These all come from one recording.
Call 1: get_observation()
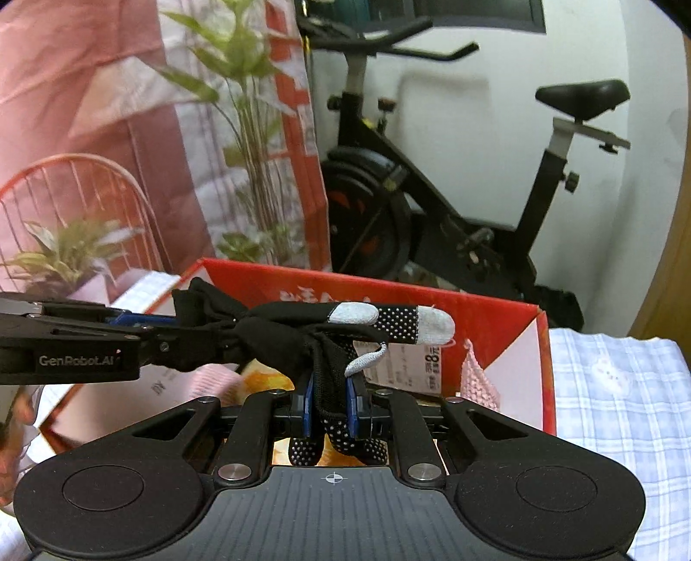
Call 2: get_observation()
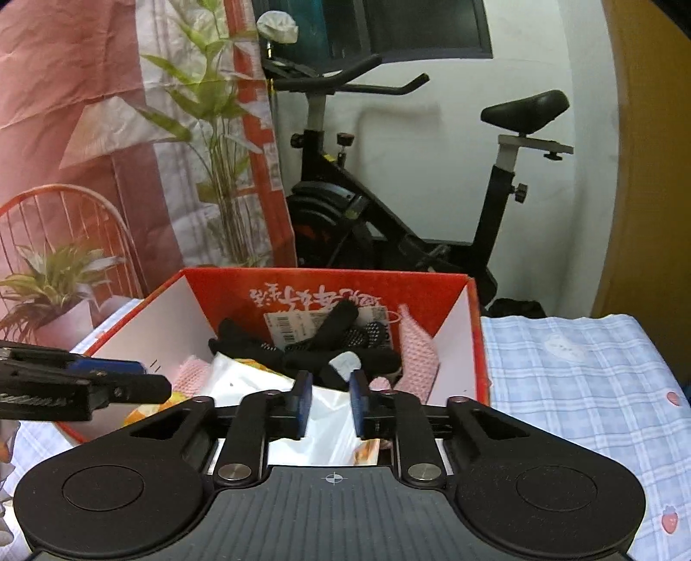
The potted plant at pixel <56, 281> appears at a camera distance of 17.6 in.
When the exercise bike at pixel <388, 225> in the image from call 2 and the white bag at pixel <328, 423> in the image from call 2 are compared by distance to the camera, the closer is the white bag.
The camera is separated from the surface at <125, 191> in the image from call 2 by 21.3 in.
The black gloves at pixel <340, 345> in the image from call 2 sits 11.5 in from the camera.
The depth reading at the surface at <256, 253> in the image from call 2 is 35.4 in.
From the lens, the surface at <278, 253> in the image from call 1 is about 33.8 in away.
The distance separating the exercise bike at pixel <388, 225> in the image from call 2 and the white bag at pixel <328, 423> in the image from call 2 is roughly 31.6 in.
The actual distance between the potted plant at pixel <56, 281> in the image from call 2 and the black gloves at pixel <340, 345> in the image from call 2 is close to 21.9 in.
